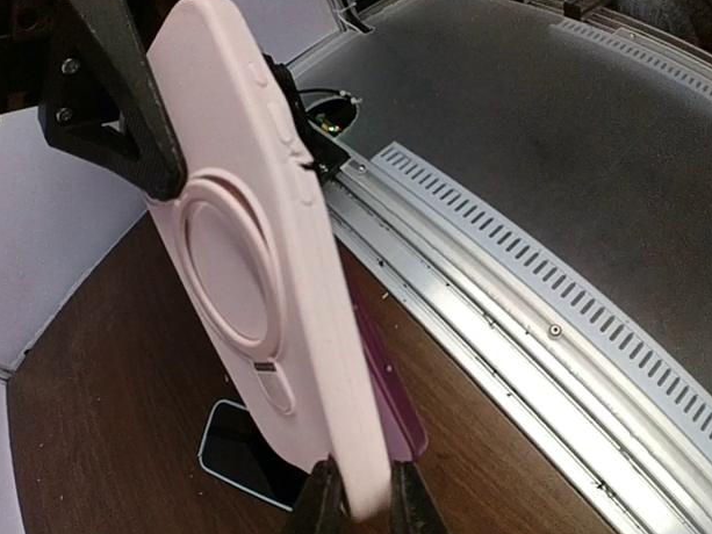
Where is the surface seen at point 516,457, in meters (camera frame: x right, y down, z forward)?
(0.121, 0.143, 0.254)

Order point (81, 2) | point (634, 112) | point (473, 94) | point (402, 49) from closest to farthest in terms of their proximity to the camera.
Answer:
point (81, 2) < point (634, 112) < point (473, 94) < point (402, 49)

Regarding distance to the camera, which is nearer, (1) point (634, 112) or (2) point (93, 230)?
(1) point (634, 112)

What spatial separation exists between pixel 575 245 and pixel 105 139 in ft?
1.139

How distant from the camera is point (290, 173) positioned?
8.6cm

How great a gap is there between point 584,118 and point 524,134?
78 mm

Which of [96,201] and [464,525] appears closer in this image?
[464,525]

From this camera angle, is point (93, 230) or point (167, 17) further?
point (93, 230)

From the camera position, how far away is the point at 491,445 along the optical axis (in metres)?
0.265

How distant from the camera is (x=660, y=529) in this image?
181 mm

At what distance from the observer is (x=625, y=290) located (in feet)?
0.907

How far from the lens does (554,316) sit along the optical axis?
292 millimetres

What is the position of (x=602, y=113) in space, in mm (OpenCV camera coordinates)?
(280, -178, 364)

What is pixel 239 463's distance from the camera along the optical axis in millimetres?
318

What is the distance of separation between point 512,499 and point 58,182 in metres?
0.738

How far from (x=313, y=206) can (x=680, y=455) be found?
12.54 inches

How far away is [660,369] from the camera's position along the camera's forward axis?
0.237 m

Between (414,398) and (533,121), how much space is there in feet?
1.067

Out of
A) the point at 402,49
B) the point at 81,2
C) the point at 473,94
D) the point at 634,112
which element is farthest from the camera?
the point at 402,49

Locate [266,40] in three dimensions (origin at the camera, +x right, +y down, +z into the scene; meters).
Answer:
(-0.155, -0.393, 0.589)

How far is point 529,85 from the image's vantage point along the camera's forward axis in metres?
0.420

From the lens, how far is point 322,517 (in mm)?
65

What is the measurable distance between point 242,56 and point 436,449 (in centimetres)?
29.0
